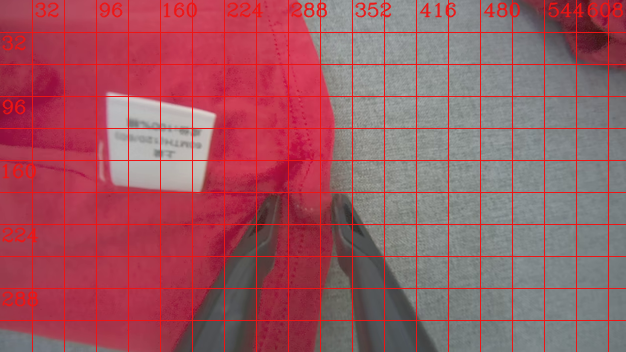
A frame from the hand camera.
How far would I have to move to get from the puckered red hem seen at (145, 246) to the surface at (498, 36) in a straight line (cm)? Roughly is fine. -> 19 centimetres
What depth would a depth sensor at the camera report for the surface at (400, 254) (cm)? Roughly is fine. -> 10 centimetres
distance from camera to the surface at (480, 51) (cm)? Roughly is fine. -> 12 centimetres
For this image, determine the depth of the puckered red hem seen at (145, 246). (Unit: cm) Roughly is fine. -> 10 centimetres
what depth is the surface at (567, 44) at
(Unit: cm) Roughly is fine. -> 12 centimetres
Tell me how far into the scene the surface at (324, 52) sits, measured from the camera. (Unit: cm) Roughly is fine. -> 12 centimetres
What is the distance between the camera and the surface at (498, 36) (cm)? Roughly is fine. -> 12 centimetres
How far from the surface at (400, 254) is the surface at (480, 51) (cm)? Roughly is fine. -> 11 centimetres
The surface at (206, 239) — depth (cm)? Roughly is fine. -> 10 centimetres
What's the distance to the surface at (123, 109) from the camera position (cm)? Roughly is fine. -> 7 centimetres
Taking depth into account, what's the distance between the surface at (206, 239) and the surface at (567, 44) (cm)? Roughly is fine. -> 20 centimetres
